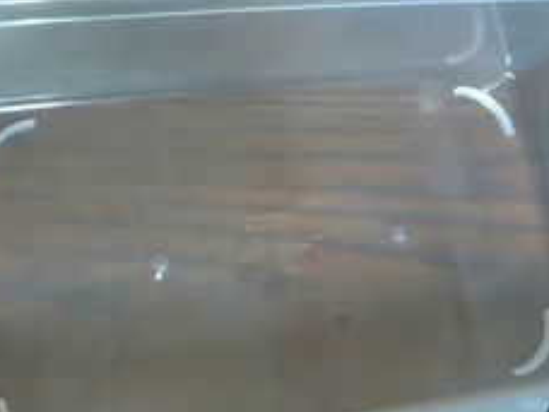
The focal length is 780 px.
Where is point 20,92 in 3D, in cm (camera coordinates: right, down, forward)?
(-11.4, -5.1, 33.8)

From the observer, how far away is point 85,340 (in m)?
0.336

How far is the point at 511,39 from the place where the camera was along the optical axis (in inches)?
15.40

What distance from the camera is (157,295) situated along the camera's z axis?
0.350m

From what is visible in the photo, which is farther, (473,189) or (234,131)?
(473,189)

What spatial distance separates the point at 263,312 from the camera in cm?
36.6

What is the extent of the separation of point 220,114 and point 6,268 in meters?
0.123

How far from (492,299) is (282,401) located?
0.121m

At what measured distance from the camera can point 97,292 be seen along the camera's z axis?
0.341 m

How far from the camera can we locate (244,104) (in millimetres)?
380

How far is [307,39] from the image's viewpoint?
0.337m

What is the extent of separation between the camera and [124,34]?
28.7 cm

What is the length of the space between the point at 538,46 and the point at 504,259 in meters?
0.108

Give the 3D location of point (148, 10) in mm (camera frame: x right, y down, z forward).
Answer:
(-45, -70, 272)

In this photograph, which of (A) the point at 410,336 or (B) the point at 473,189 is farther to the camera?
(B) the point at 473,189

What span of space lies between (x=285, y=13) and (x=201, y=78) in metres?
0.074

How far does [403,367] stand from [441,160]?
10.6cm

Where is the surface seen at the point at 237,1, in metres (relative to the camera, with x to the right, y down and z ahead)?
(-0.014, -0.076, 0.286)

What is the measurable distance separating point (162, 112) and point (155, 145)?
1.7cm

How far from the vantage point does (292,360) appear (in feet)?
1.203
